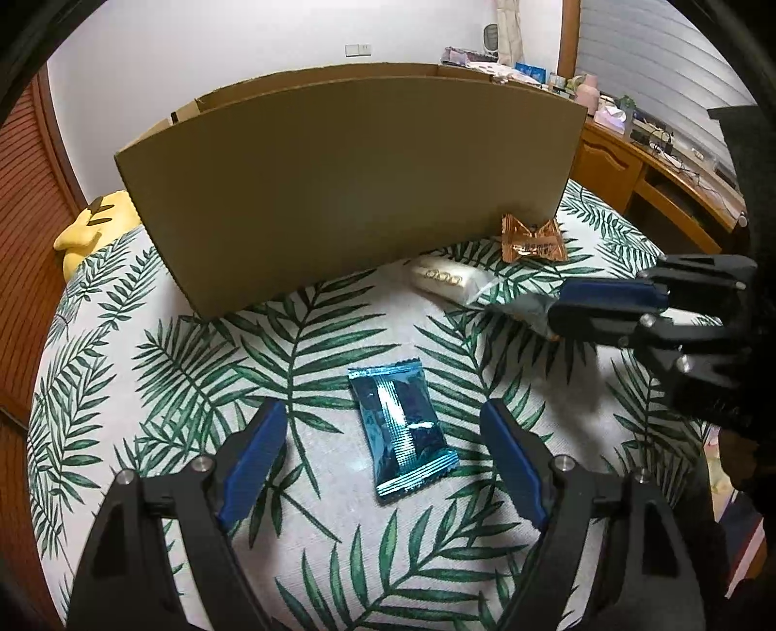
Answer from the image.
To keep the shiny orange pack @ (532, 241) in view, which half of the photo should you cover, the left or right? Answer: Left.
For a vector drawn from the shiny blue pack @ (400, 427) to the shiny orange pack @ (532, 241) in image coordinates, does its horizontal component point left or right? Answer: Right.
